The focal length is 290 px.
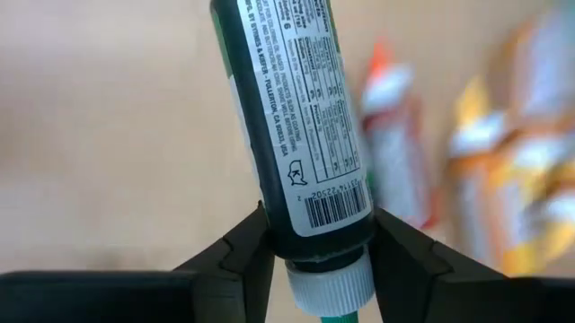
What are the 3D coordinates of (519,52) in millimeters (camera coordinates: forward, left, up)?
(195, -155, 76)

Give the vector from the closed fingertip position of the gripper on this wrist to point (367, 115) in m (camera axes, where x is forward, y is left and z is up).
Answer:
(0.088, -0.042, 0.052)

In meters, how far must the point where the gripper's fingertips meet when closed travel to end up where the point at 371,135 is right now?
0.10

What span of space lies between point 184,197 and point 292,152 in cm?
15.6

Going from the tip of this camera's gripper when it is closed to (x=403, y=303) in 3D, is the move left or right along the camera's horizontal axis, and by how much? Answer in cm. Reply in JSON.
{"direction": "right", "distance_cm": 1.8}

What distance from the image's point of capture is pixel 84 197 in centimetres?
20.7

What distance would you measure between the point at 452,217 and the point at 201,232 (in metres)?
0.18

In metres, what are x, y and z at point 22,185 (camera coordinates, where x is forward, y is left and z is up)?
(0.207, 0.192, -0.015)

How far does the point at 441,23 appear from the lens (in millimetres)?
227

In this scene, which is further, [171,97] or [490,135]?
[171,97]

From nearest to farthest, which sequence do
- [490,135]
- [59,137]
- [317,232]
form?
[317,232]
[490,135]
[59,137]

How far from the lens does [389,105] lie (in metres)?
0.19

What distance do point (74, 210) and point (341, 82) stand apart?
0.22 m

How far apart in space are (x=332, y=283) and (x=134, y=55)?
0.730ft

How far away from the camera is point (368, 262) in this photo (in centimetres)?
8.7

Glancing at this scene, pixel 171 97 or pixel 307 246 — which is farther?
pixel 171 97

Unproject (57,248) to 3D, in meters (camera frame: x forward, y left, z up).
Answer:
(0.203, 0.164, -0.060)

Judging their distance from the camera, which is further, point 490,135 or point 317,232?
point 490,135

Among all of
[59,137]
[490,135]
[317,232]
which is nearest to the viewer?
[317,232]

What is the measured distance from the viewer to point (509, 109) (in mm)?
195

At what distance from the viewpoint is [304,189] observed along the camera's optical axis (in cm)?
7.8

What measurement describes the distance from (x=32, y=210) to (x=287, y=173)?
8.84 inches

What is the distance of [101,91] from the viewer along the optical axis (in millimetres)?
216

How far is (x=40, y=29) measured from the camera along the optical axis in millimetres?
219

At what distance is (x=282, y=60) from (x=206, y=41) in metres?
0.17

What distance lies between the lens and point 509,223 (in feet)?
0.59

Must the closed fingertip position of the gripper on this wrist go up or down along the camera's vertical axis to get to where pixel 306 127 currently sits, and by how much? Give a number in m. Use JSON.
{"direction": "up", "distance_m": 0.029}
